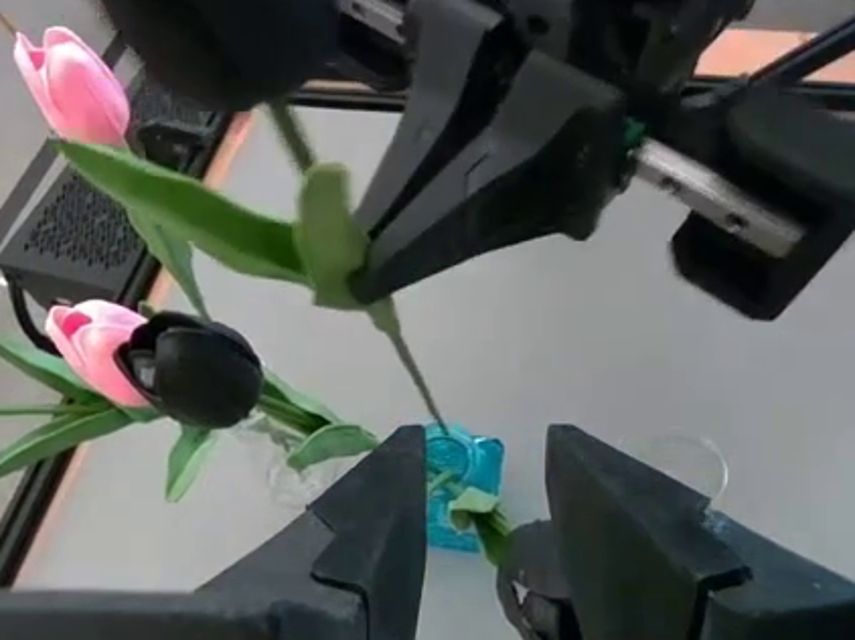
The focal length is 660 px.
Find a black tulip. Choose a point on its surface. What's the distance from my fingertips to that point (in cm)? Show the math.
Where the fingertips would meet: at (487, 468), depth: about 11.0 cm
Black tulip: at (189, 363), depth: about 18.9 cm
Ahead = object depth - fingertip depth = 18.9 - 11.0 = 7.9 cm
Right of the fingertips: about -7.9 cm
Down from the fingertips: about -1.6 cm
Straight-line distance = sqrt(ahead^2 + right^2 + down^2) = sqrt(7.9^2 + (-7.9)^2 + (-1.6)^2) = 11.3 cm
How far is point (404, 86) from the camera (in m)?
0.239
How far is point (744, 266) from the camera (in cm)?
18.8
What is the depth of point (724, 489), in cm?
47.8
